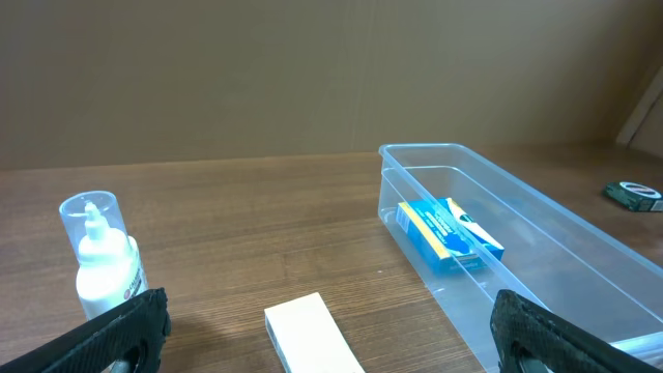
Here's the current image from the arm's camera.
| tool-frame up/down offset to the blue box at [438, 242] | 4.9 inches down |
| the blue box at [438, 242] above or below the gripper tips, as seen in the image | above |
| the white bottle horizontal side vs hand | left |
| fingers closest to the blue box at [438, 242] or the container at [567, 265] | the blue box |
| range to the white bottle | 8.2 inches |
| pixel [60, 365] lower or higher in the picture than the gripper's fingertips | lower |
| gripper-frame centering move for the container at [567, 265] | 9.0 inches right and 5.5 inches down |
